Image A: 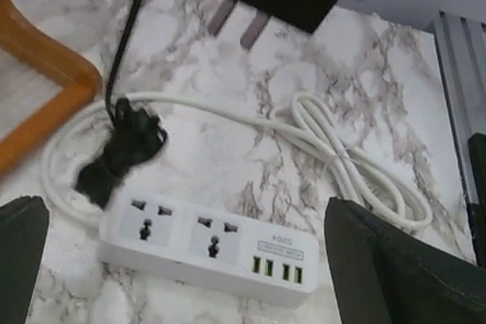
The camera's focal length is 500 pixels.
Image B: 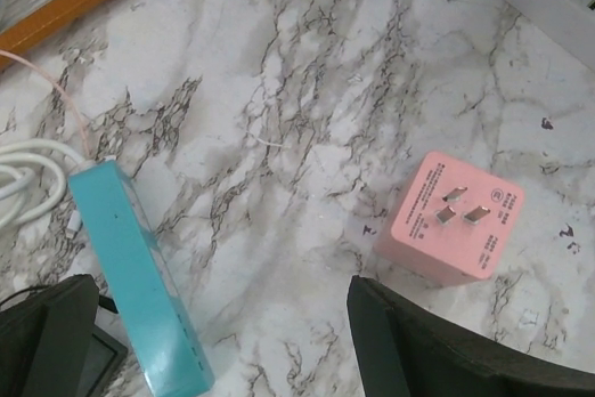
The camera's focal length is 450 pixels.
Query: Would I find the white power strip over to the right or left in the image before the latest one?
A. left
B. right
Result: A. left
